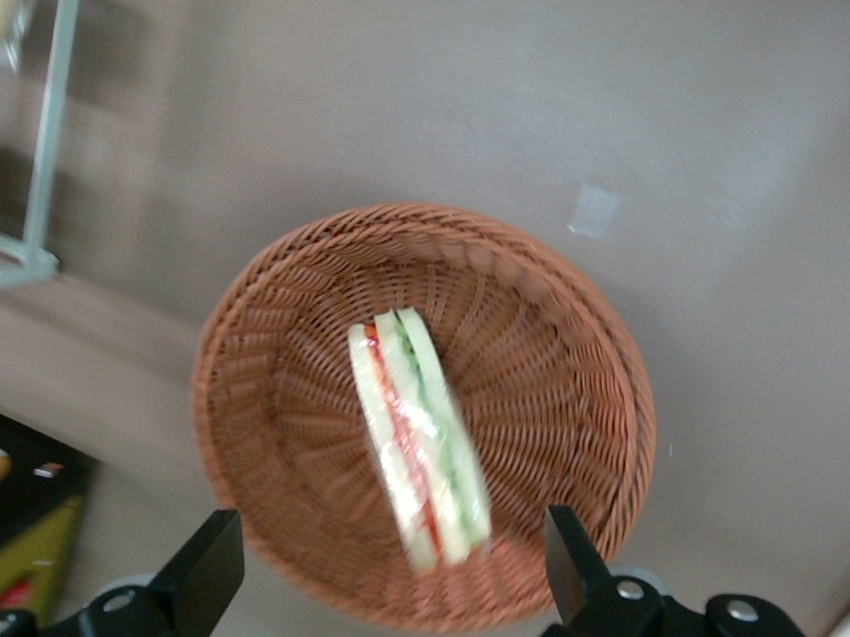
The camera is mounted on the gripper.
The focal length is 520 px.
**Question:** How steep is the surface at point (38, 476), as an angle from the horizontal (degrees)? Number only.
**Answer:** 83

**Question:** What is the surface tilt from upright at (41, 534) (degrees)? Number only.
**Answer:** 3

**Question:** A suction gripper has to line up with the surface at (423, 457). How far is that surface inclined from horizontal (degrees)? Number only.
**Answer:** 26

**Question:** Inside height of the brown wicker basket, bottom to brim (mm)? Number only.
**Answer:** 47

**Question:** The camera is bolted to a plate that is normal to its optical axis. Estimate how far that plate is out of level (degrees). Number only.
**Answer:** 17

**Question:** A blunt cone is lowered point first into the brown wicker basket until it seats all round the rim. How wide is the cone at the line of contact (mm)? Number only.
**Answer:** 272

